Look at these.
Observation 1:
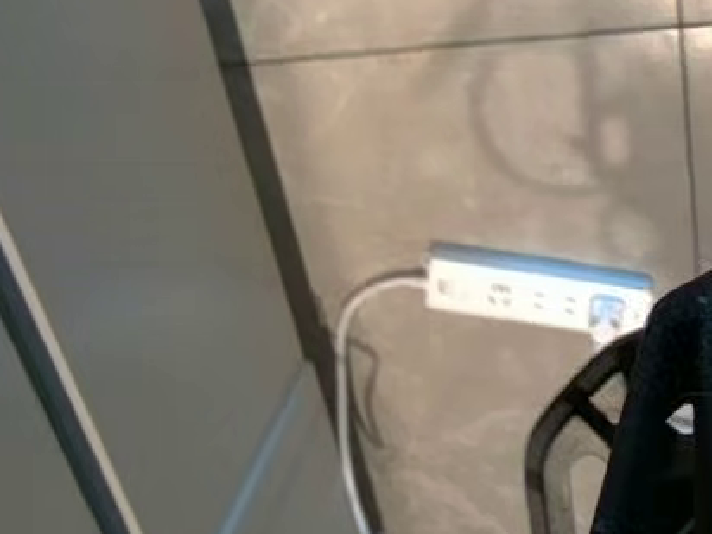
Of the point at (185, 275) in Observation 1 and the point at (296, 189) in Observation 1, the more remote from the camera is the point at (296, 189) in Observation 1.
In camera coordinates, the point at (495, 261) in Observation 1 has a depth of 104.0 centimeters.
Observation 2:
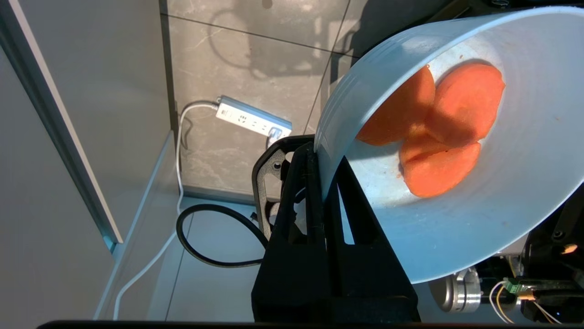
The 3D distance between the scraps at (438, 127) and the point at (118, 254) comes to 56.1 centimeters.
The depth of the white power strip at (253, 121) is 81.1 centimeters.
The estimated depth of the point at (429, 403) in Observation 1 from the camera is 115.7 centimeters.
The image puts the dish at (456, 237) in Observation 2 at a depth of 15.1 centimeters.
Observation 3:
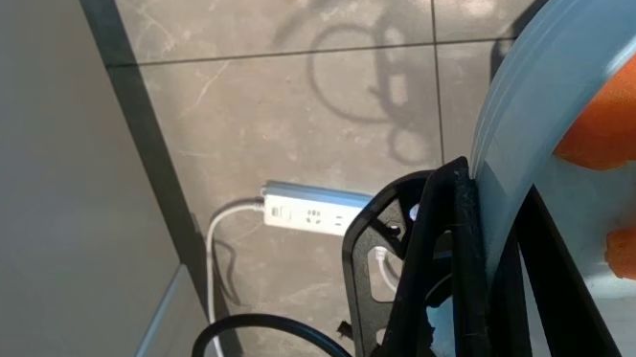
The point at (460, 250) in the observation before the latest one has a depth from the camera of 14.7 centimeters.
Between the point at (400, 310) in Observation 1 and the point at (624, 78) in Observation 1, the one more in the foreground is the point at (624, 78) in Observation 1.
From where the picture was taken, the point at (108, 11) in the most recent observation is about 79.1 centimeters away.
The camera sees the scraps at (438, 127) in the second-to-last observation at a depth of 13.3 centimeters.
